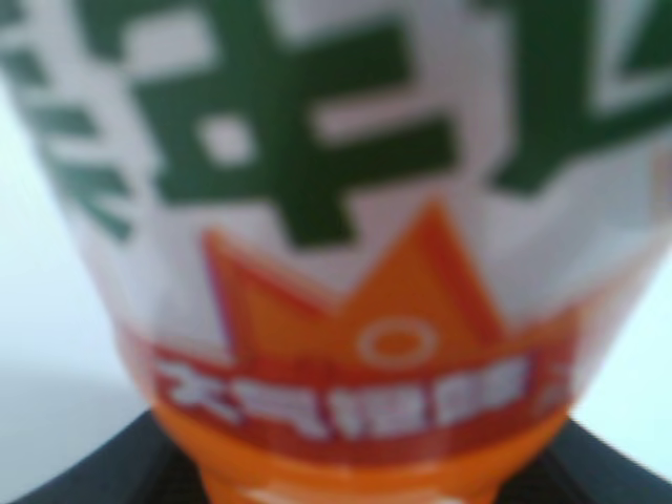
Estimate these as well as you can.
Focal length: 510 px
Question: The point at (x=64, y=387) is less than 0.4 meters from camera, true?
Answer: Yes

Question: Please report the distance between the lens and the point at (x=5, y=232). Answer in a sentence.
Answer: The depth at the point at (x=5, y=232) is 0.230 meters.

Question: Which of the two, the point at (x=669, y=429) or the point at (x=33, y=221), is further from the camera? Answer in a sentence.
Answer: For the point at (x=669, y=429) versus the point at (x=33, y=221), the deeper object is the point at (x=33, y=221).

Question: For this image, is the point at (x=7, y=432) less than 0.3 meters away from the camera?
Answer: Yes

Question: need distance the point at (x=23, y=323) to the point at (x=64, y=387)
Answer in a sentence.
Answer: The point at (x=23, y=323) and the point at (x=64, y=387) sit about 0.035 meters from each other.

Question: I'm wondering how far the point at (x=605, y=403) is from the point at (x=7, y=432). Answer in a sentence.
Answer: The distance of the point at (x=7, y=432) from the point at (x=605, y=403) is about 0.207 meters.

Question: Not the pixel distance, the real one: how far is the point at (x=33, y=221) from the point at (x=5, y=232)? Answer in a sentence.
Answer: Measured in 3D, the distance from the point at (x=33, y=221) to the point at (x=5, y=232) is 0.013 meters.

